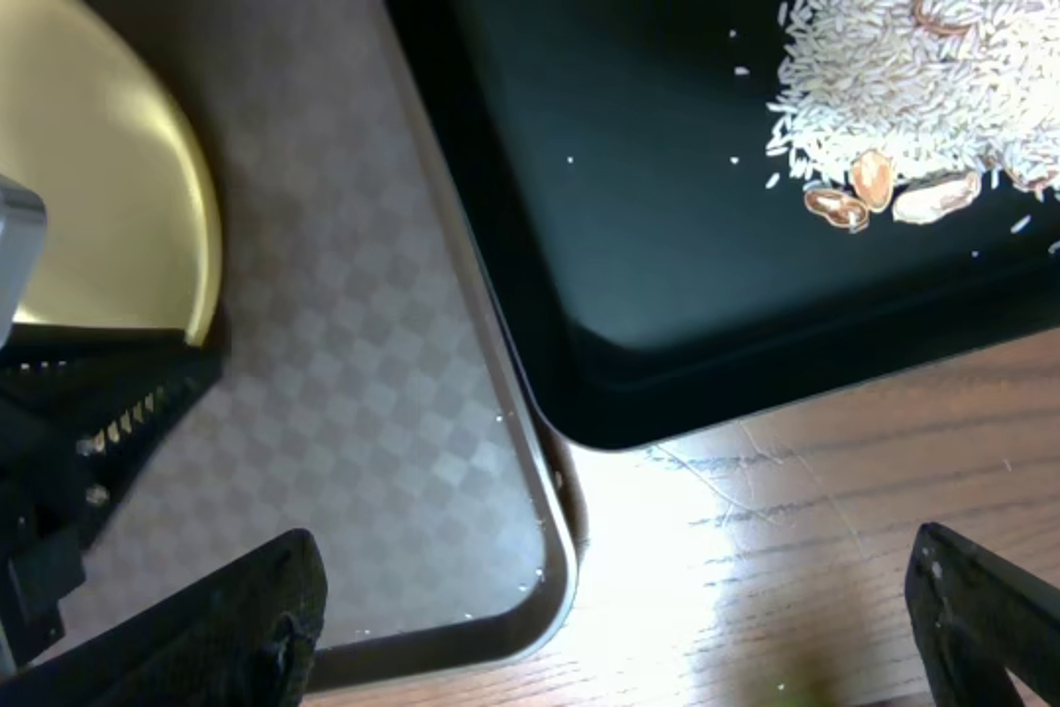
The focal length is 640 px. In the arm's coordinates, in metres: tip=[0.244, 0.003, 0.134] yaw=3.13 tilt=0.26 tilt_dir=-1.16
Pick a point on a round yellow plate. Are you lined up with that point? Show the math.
Round yellow plate: at (87, 136)
Going straight down, the gripper lands at: (647, 371)
Gap right in the image ≈ -0.214 m
Gap up in the image ≈ 0.087 m
Image right, in the arm's axes = (cos(yaw), sin(yaw)) = (cos(3.13), sin(3.13)) = (-1.000, 0.012)
Image up, in the arm's axes = (-sin(yaw), cos(yaw)) = (-0.012, -1.000)
Move = gap right × image right + gap up × image up = -0.214 × (-1.000, 0.012) + 0.087 × (-0.012, -1.000) = (0.213, -0.090) m
New position = tip + move = (0.244, 0.003) + (0.213, -0.090) = (0.457, -0.087) m
Distance to move = √(0.213² + (-0.090)²) = 0.231 m
Lined up (within 0.02 m)? 0.231 ≥ 0.02, so no
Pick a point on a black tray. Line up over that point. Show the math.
Black tray: at (697, 307)
Going straight down, the gripper lands at: (647, 371)
Gap right in the image ≈ 0.018 m
Gap up in the image ≈ 0.025 m
Image right, in the arm's axes = (cos(yaw), sin(yaw)) = (cos(3.13), sin(3.13)) = (-1.000, 0.012)
Image up, in the arm's axes = (-sin(yaw), cos(yaw)) = (-0.012, -1.000)
Move = gap right × image right + gap up × image up = 0.018 × (-1.000, 0.012) + 0.025 × (-0.012, -1.000) = (-0.018, -0.025) m
New position = tip + move = (0.244, 0.003) + (-0.018, -0.025) = (0.226, -0.022) m
Distance to move = √((-0.018)² + (-0.025)²) = 0.031 m
Already lined up (within 0.02 m)? 0.031 ≥ 0.02, so no
